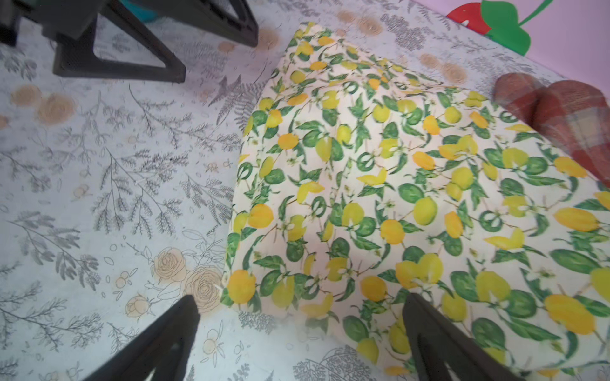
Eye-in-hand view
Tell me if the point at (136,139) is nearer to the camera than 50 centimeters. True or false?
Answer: True
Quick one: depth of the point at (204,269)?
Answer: 20.5 centimeters
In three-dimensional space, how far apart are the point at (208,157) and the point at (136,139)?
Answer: 8.4 centimeters
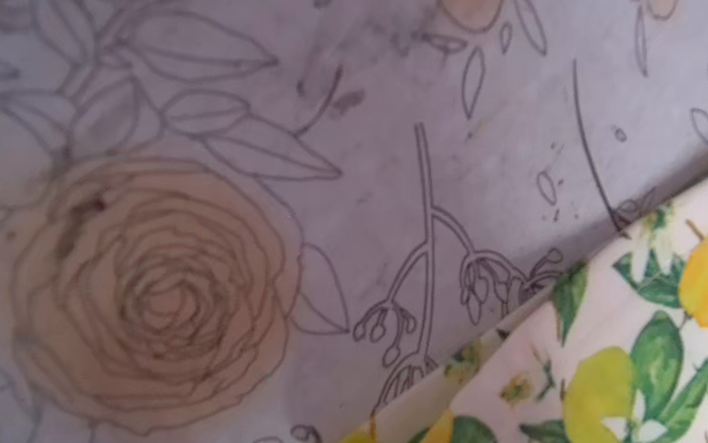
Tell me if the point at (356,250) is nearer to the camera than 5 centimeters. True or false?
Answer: False
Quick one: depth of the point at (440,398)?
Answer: 9.3 centimeters
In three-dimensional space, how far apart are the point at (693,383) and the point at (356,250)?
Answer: 8.9 centimeters
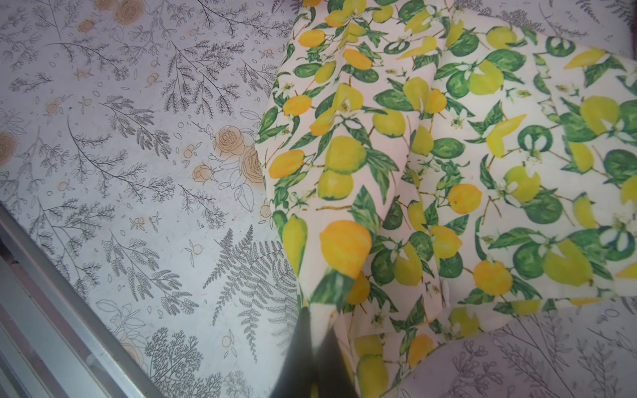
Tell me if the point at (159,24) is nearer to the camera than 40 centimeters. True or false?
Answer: True
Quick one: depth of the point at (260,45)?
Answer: 24.3 centimeters
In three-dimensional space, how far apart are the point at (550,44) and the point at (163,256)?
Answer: 34.0 centimeters
